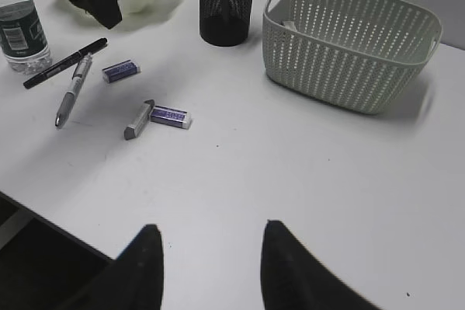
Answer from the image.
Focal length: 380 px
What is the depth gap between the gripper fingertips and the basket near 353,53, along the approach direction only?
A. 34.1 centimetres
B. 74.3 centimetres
A
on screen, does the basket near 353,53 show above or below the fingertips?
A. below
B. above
B
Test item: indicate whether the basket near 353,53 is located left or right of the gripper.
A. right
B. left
A
